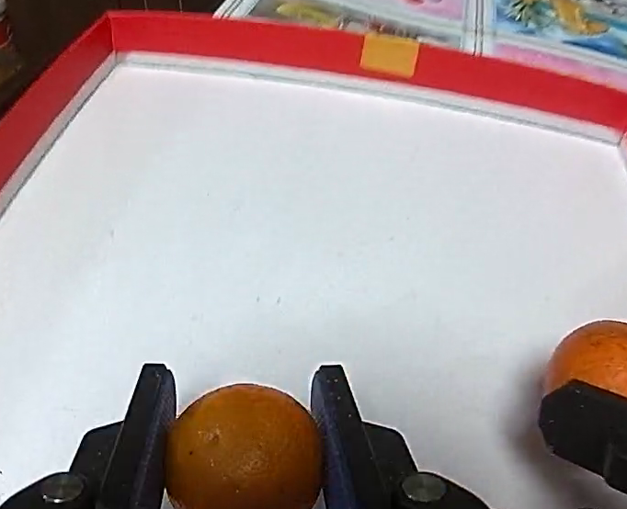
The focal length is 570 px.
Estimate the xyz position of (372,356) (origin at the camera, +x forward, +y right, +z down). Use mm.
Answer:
(162, 17, 29)

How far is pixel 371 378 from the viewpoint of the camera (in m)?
0.157

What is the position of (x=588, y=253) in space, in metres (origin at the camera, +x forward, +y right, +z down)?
(0.197, 0.104, 0.000)

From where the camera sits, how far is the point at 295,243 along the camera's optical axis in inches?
7.37

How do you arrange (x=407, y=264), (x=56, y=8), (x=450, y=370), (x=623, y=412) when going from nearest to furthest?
(x=623, y=412) → (x=450, y=370) → (x=407, y=264) → (x=56, y=8)

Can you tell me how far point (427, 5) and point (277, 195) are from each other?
0.723ft

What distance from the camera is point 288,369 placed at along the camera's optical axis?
0.156 metres

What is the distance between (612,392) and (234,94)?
0.195 metres

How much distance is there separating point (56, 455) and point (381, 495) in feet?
0.309

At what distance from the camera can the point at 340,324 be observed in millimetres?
168

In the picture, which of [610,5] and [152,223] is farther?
[610,5]

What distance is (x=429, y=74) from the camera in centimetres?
24.1

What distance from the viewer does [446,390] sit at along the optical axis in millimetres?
156

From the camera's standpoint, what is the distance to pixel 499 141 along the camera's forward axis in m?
0.236

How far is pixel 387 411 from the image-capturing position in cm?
15.0

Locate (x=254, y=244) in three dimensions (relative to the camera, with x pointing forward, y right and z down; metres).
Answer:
(0.186, -0.019, -0.003)

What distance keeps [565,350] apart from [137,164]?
16.3cm

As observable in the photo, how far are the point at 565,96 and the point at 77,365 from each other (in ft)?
0.742

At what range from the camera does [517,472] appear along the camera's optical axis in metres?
0.140

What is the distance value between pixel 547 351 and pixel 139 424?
0.127m

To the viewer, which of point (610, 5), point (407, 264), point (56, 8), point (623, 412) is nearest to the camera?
point (623, 412)

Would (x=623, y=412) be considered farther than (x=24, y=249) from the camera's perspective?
No

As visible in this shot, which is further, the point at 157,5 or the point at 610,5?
the point at 157,5
